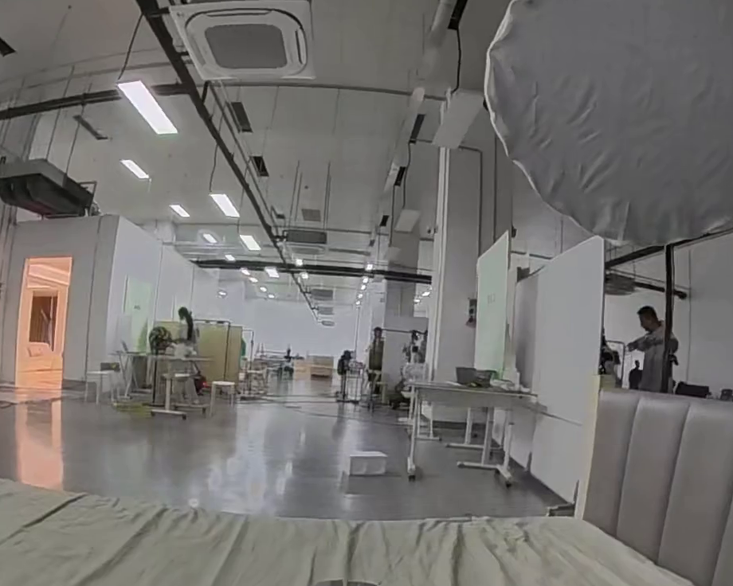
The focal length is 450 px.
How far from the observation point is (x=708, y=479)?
623mm

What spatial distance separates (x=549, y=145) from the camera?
3.927 feet

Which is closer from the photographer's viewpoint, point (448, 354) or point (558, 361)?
point (558, 361)

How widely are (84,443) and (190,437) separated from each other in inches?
42.13

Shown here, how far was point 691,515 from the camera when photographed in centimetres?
63.4

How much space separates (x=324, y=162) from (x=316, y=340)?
3200 mm

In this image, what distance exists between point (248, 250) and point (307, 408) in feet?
10.85

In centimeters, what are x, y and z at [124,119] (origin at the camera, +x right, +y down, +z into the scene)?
(-371.1, -294.0, 629.3)

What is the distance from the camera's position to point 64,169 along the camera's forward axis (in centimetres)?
630.4

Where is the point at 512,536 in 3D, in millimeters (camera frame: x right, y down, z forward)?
(338, 529, 875)

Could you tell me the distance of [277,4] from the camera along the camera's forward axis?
281.9cm

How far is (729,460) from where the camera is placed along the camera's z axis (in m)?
0.59

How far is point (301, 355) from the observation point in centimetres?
745.1

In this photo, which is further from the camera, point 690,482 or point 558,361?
point 558,361

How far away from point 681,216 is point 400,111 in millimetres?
6199

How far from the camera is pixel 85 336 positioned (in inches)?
249.94

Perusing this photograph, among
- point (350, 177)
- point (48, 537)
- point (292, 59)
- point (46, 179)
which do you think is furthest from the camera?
point (350, 177)

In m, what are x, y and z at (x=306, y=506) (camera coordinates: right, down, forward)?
(-0.350, 1.230, 2.398)

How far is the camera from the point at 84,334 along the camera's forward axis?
6.35 m

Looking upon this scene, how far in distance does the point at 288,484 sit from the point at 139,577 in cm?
244.8

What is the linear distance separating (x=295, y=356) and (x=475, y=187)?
3911mm

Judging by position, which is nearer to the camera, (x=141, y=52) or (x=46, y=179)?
(x=141, y=52)

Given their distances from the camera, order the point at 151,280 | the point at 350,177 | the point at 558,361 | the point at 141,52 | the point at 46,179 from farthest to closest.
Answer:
the point at 350,177, the point at 151,280, the point at 46,179, the point at 141,52, the point at 558,361
